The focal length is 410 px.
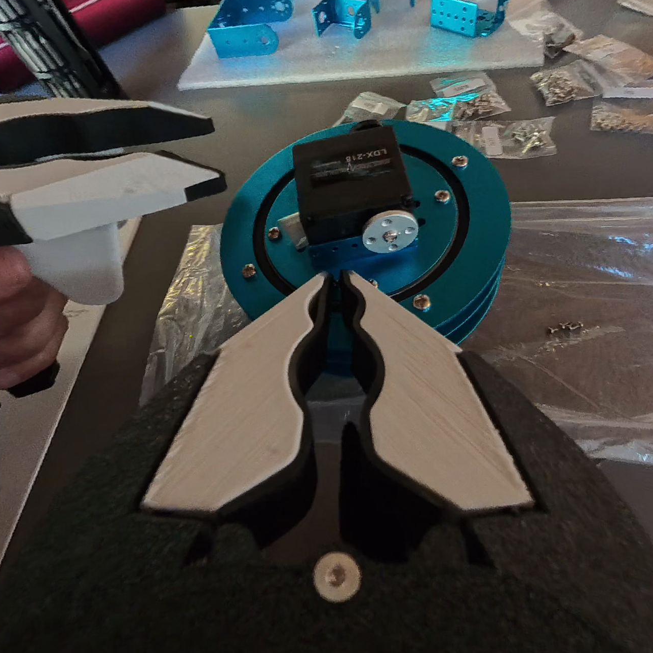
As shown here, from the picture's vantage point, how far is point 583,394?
18.7 cm

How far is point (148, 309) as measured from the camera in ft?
0.880

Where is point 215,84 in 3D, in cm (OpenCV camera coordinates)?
(-10.0, -22.1, 37.0)

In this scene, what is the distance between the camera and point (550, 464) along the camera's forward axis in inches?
2.71

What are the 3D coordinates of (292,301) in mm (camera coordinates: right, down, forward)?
(-9, -7, 115)

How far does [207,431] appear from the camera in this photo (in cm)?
7.7

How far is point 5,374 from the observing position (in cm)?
19.9

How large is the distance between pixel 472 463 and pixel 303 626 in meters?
0.037

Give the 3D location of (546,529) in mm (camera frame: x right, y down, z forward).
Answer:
(33, 30, 60)

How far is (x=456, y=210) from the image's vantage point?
0.159 m

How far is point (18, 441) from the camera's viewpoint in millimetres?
244

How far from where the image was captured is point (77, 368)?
259 mm

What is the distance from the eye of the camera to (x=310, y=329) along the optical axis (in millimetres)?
103

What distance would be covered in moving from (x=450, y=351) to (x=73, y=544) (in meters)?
0.078

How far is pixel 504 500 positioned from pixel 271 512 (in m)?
0.038
